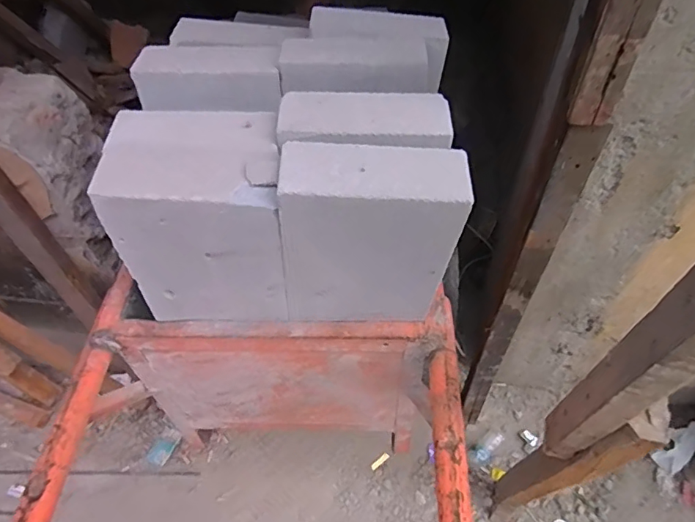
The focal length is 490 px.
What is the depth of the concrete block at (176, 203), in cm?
64.0
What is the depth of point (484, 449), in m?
1.303
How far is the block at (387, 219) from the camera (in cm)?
60.1
